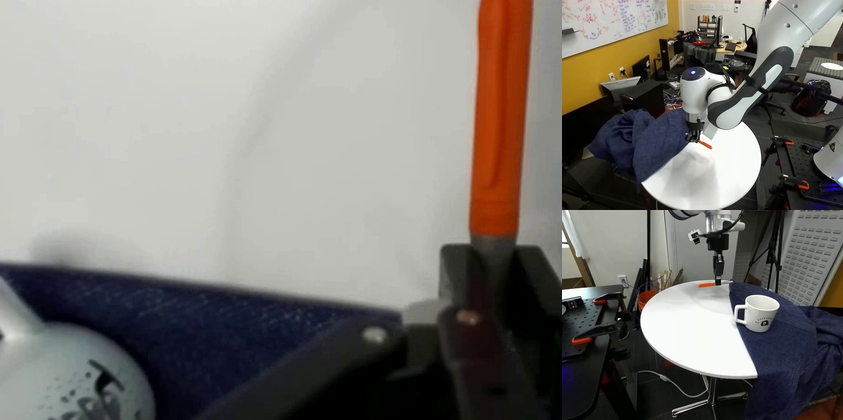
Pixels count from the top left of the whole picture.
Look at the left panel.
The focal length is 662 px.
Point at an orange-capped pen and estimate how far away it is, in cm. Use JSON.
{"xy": [500, 107], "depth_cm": 15.0}
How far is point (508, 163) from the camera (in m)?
0.15
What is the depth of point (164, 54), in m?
0.23
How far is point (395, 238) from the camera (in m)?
0.24
